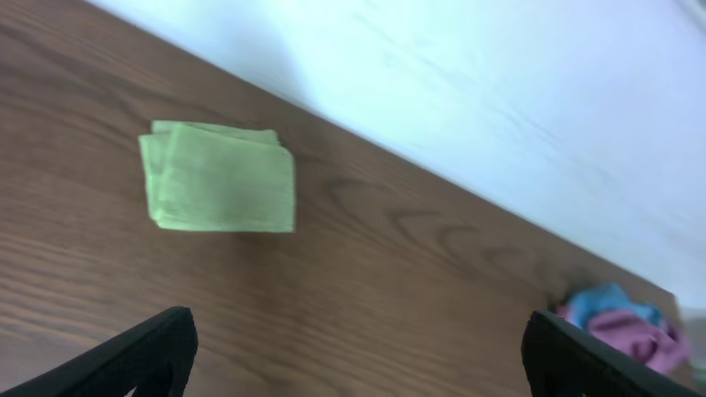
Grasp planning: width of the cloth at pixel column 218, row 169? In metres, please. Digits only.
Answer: 0.156
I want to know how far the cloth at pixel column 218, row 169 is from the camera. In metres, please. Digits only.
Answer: 0.385
